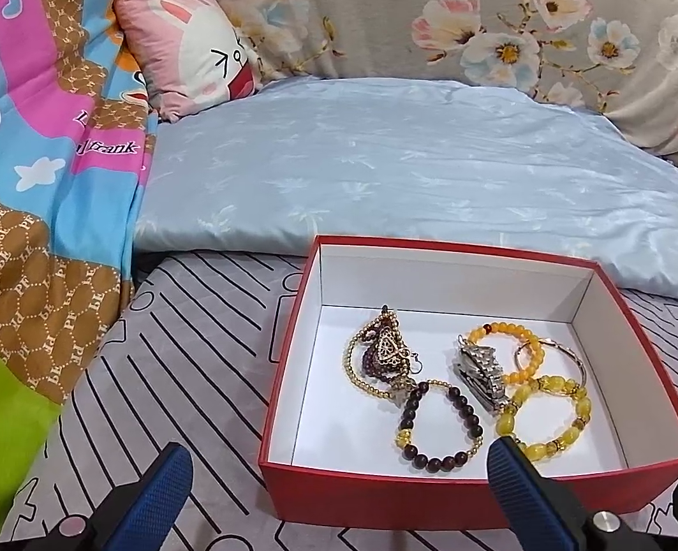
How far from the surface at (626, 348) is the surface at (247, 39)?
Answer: 1101 millimetres
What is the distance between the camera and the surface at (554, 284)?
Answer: 286 millimetres
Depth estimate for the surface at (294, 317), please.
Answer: 217 millimetres
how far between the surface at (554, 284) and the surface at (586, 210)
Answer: 228 millimetres
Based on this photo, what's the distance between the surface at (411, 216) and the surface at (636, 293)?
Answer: 268 millimetres
